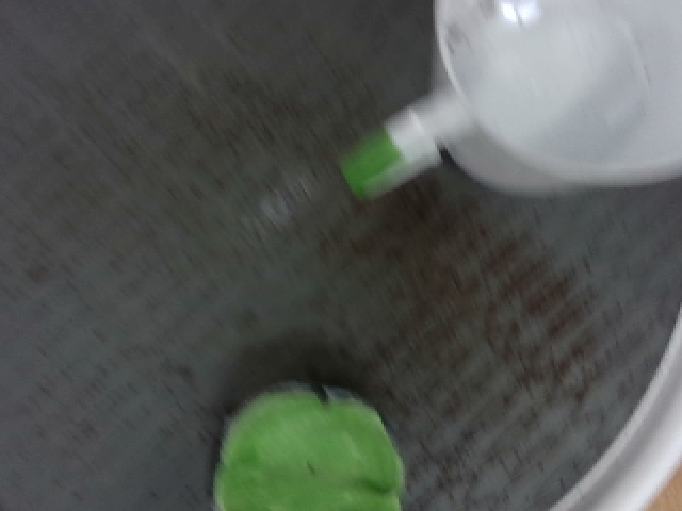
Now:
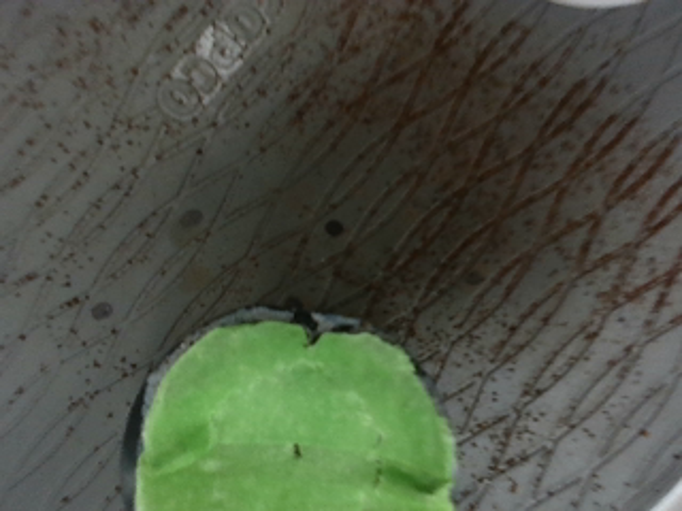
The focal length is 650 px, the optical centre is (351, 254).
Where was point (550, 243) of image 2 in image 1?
[484, 337]
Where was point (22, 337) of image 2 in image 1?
[136, 387]
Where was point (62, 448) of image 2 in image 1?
[159, 460]
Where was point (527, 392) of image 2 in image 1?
[462, 434]
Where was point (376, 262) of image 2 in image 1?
[366, 345]
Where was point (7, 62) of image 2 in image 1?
[133, 209]
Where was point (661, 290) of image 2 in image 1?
[556, 370]
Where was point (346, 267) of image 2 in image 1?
[347, 347]
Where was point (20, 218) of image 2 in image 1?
[137, 309]
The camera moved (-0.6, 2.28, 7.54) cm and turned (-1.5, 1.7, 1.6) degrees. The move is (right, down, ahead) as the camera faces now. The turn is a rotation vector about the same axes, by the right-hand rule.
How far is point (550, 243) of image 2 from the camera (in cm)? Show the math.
Match in image 1: (484, 337)
Lens distortion: small
With the camera's turn undone = (484, 337) rotated by (1.5, -1.7, -1.6) degrees = (466, 316)
Disparity in x = 466 - 550 = -84 px
Pixels from centre = 466 - 351 = 115 px
Depth = (focal length × move right - pixels from centre × move ahead) / disparity = (650 × (-0.6) - 115 × 7.54) / (-84) = (-390 - 867.1) / (-84) = -1257.1 / (-84) = 15.0 cm
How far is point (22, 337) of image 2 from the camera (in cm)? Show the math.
Match in image 1: (136, 387)
Lens distortion: small
With the camera's turn undone = (136, 387) rotated by (1.5, -1.7, -1.6) degrees = (119, 377)
Disparity in x = 119 - 22 = 97 px
Pixels from centre = 119 - 351 = -232 px
Depth = (focal length × move right - pixels from centre × move ahead) / disparity = (650 × (-0.6) - (-232) × 7.54) / 97 = (-390 - (-1749.28)) / 97 = 1359.28 / 97 = 14.0 cm
